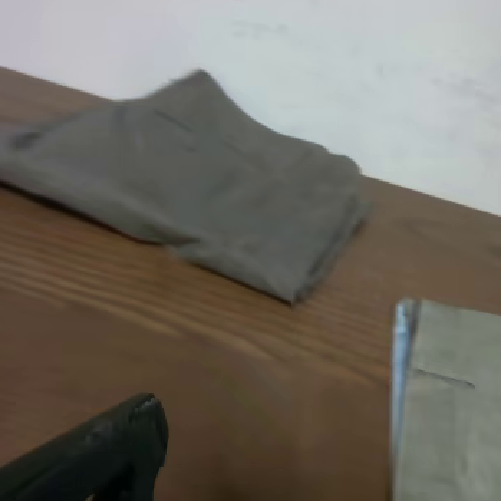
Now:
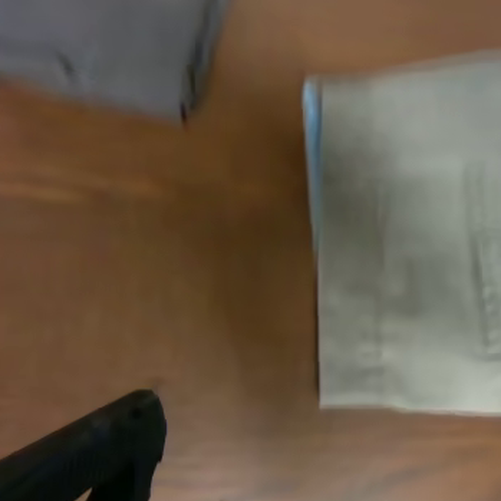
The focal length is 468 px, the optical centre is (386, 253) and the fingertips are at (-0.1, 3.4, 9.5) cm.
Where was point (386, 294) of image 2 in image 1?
[470, 496]
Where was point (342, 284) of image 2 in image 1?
[421, 474]
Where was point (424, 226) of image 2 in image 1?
out of view
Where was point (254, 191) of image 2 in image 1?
[339, 373]
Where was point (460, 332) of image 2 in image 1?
out of view
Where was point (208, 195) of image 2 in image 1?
[300, 364]
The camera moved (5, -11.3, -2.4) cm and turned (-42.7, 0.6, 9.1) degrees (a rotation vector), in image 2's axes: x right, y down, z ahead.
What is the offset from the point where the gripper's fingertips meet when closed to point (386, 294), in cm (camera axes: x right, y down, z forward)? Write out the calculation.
Same point in image 1: (470, 496)
Lens distortion: small
Corrected for the turn = (470, 496) rotated by (42.7, -0.6, -9.1) degrees = (466, 112)
Parallax in y = 112 - 294 = -182 px
Pixels from centre = 112 - 253 = -141 px
Depth = (focal length * move down - pixels from centre * move ahead) / parallax = (468 * (-11.3) - (-141) * (-2.4)) / (-182) = (-5288.4 - 338.4) / (-182) = -5626.8 / (-182) = 30.9 cm
Right of the camera = (x - centre x) * depth / focal length = (386 - 386) * 30.9 / 468 = 0.0 cm
Down from the camera = (y - centre y) * depth / focal length = (294 - 253) * 30.9 / 468 = 2.7 cm
From the fingertips = (right, down, depth) - fingertips = (0.0, 2.7, 30.9) - (-0.1, 3.4, 9.5) = (0.1, -0.7, 21.4) cm
Between the fingers? no
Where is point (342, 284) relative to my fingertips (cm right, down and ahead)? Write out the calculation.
Same point in image 1: (421, 474)
Lens distortion: small
Corrected for the turn = (421, 474) rotated by (42.7, -0.6, -9.1) degrees = (419, 100)
Parallax in y = 100 - 284 = -184 px
Pixels from centre = 100 - 253 = -153 px
Depth = (focal length * move down - pixels from centre * move ahead) / parallax = (468 * (-11.3) - (-153) * (-2.4)) / (-184) = (-5288.4 - 367.2) / (-184) = -5655.6 / (-184) = 30.7 cm
Right of the camera = (x - centre x) * depth / focal length = (342 - 386) * 30.7 / 468 = -2.9 cm
Down from the camera = (y - centre y) * depth / focal length = (284 - 253) * 30.7 / 468 = 2.0 cm
From the fingertips = (right, down, depth) - fingertips = (-2.9, 2.0, 30.7) - (-0.1, 3.4, 9.5) = (-2.8, -1.4, 21.2) cm
Between the fingers? no
